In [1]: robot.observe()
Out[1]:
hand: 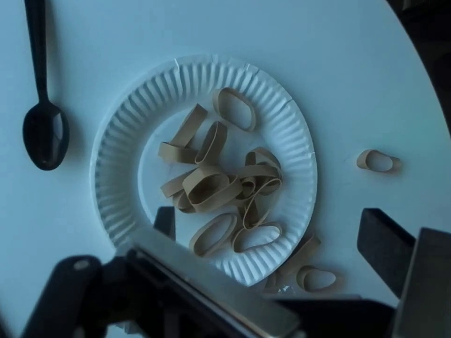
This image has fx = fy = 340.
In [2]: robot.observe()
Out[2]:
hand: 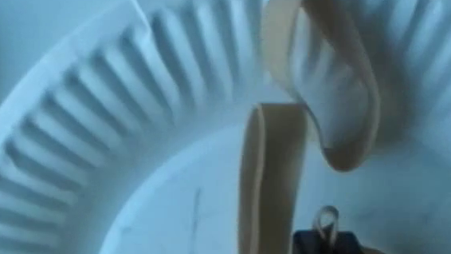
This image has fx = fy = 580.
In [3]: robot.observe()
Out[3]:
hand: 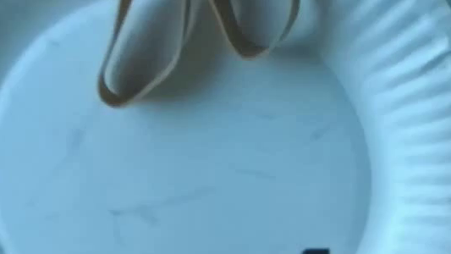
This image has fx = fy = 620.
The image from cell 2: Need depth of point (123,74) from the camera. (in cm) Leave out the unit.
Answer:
16.5
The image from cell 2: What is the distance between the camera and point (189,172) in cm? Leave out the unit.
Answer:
17.9
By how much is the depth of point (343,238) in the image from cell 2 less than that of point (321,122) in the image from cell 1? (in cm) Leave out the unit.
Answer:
22.1
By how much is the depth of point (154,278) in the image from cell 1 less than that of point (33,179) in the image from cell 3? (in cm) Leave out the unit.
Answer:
14.6
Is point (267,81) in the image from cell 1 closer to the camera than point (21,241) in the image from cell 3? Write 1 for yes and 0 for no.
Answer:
0
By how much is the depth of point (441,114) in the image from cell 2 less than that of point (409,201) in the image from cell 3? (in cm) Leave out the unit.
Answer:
5.6
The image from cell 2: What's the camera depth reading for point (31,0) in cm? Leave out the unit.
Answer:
17.4
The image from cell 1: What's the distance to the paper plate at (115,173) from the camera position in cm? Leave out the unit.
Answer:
30.4
